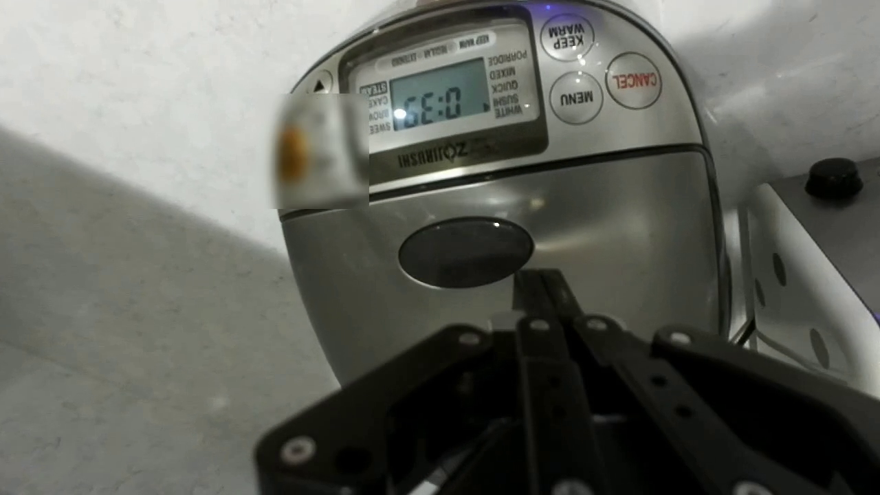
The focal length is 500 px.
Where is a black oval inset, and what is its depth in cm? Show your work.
Pixel: (463, 253)
Edges: (398, 255), (532, 250)
Apparent size = √((532 − 398)² + (255 − 250)²) = 134 px
Physical size ≈ 5.9 cm
Distance from the camera = focal length × physical size / apparent size = 500 × 5.9 / 134 = 22.0 cm
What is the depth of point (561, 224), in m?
0.207
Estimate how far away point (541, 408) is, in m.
0.089
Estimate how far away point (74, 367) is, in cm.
66.7
